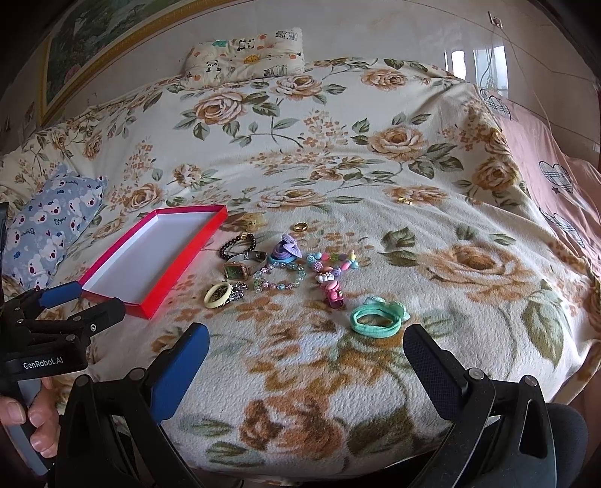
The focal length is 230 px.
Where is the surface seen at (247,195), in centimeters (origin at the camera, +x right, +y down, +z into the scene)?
(-14.0, -15.2, 53.9)

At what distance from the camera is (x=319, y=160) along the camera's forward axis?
65.0 centimetres

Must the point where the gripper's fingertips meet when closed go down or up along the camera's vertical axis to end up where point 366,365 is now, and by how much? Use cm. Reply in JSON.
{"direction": "down", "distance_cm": 5.2}

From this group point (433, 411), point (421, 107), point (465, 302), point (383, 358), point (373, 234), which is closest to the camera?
point (433, 411)

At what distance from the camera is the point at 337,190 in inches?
19.49

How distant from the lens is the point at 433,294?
0.714 ft

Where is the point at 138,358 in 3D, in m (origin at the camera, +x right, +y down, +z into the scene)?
(-0.186, 0.113, 0.191)

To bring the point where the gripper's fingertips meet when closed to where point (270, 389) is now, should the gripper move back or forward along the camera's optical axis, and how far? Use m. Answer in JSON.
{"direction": "forward", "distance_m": 0.036}

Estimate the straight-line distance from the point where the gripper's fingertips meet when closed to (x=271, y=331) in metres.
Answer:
0.09

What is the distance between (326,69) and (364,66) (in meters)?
0.14

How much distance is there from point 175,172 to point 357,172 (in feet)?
1.86

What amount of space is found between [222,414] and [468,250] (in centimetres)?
36.0

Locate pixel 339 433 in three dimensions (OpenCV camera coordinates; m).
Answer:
(0.026, 0.133, 0.137)

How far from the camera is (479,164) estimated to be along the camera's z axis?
473 mm

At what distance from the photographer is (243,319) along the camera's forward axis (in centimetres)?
22.3

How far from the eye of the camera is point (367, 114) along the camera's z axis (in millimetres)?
614

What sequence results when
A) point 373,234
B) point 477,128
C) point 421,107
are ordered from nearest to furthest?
point 373,234 → point 477,128 → point 421,107

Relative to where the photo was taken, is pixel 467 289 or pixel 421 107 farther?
pixel 421 107

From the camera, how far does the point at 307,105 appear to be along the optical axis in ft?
2.01

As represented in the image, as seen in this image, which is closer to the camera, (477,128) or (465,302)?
(465,302)

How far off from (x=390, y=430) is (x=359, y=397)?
39mm

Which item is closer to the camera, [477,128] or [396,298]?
[396,298]

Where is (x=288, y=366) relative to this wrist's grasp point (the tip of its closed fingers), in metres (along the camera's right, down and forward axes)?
(-0.015, 0.055, 0.050)

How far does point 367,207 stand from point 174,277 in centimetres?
34.9

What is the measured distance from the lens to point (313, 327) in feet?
0.68

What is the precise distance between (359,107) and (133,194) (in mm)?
812

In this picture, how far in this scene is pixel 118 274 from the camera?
326mm
